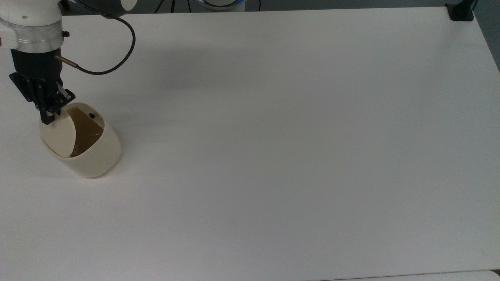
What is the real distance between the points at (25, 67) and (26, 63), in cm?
1.0
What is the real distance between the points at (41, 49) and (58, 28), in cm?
4.2
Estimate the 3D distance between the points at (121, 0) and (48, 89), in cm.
21.6
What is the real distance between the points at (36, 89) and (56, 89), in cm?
3.7
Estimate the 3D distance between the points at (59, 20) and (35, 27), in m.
0.044
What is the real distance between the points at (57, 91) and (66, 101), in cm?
2.4
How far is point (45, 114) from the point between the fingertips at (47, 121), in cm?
2.8
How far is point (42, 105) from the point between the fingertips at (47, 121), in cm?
5.5
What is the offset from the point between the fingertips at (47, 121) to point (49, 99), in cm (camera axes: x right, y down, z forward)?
3.0, -3.8, -4.8
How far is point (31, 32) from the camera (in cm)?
53.5
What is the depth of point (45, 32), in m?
0.546
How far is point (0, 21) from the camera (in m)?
0.528
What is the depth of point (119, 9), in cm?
57.4
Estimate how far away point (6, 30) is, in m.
0.525
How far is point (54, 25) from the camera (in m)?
0.553
